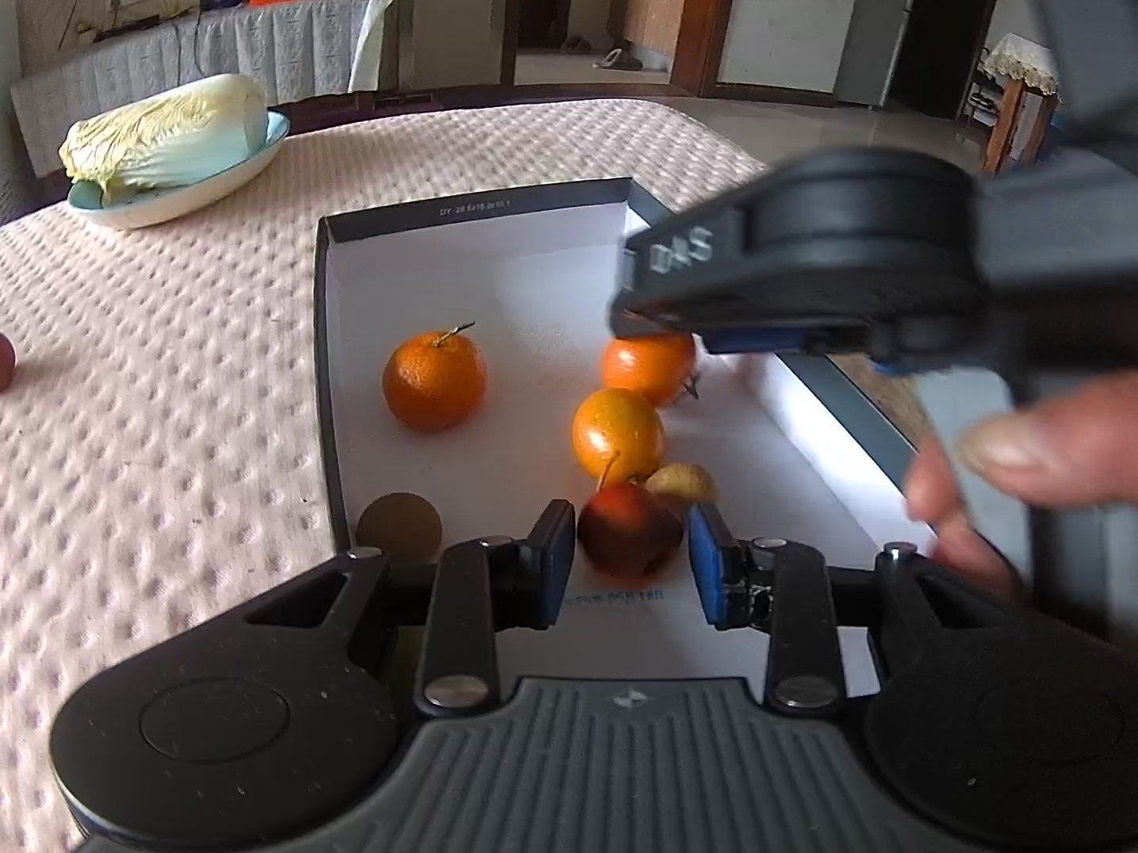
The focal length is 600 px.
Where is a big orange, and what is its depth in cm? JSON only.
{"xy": [434, 378], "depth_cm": 19.9}
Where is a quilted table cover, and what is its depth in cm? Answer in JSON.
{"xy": [160, 460], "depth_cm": 18.2}
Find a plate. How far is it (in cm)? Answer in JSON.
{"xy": [156, 207], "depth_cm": 29.7}
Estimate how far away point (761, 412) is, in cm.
24.5
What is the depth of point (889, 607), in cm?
8.0
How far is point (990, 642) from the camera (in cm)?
6.1
